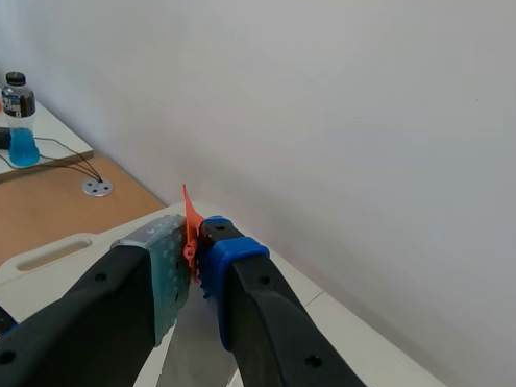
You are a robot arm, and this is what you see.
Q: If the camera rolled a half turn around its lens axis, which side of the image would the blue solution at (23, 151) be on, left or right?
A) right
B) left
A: A
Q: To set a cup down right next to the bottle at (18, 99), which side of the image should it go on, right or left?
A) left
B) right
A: A
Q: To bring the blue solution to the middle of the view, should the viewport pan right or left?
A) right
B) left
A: B
